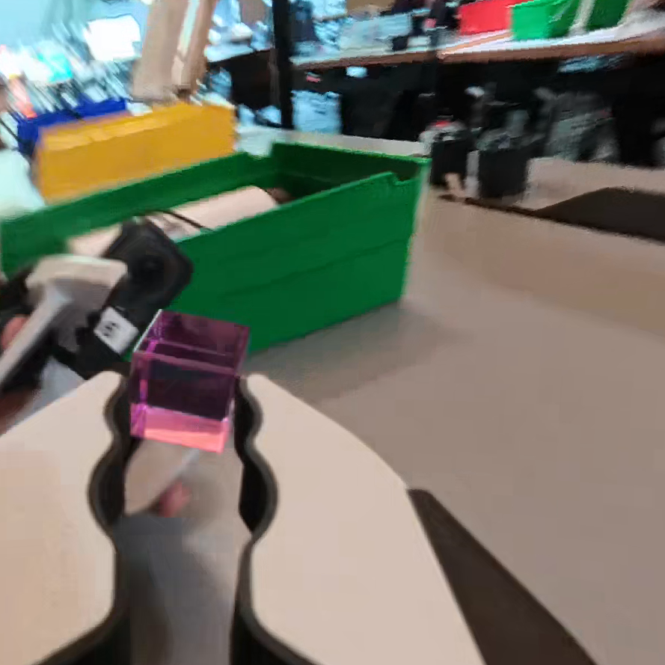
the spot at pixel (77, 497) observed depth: 8.2 cm.
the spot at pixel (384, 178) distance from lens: 44.9 cm.
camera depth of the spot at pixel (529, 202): 70.0 cm.
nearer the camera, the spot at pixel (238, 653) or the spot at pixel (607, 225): The spot at pixel (238, 653).
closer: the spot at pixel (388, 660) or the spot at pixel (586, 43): The spot at pixel (388, 660).
